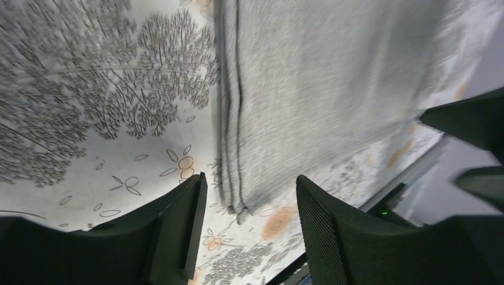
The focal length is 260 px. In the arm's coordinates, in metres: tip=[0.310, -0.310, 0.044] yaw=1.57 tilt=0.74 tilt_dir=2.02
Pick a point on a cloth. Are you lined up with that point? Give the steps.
Cloth: at (326, 59)
Spot straight below the gripper: (221, 155)
Error right in the picture ≈ 0.092 m
Error up in the picture ≈ 0.048 m
Picture right, in the arm's axes = (cos(yaw), sin(yaw)) = (cos(1.57), sin(1.57)) = (0.001, 1.000)
Picture up, in the arm's axes = (-sin(yaw), cos(yaw)) = (-1.000, 0.001)
Move = error right * picture right + error up * picture up = 0.092 * (0.001, 1.000) + 0.048 * (-1.000, 0.001) = (-0.048, 0.092) m
New position = tip + move = (0.310, -0.310) + (-0.048, 0.092) = (0.262, -0.218) m
Distance to move = sqrt((-0.048)^2 + 0.092^2) = 0.104 m
Lined up (within 0.02 m)? 0.104 >= 0.02, so no
